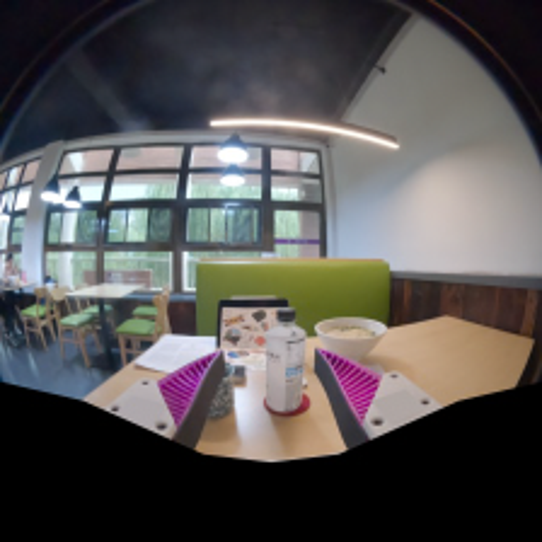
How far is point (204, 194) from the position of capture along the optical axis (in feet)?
9.79

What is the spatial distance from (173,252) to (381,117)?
10.552 feet

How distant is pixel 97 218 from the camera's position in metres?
2.35

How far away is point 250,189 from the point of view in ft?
10.29

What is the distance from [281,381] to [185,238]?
3002mm

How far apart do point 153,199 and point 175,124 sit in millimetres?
1279

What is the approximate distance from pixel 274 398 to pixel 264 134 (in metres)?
3.56

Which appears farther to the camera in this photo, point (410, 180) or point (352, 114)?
point (352, 114)

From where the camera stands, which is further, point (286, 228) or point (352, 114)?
point (286, 228)

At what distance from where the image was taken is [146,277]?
2.77 m

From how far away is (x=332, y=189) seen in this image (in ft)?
10.29

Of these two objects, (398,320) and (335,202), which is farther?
(335,202)

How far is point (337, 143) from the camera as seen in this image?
8.985 feet

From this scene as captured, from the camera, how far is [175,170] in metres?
2.81

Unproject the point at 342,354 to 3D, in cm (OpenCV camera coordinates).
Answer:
(17.0, 20.6, 46.6)

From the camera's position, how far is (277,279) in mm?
1259

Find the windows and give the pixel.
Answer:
[182, 206]

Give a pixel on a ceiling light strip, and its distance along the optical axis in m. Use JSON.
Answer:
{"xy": [303, 127], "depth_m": 1.026}

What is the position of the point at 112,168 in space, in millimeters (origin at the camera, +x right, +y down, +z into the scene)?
(-2603, -1655, 2352)
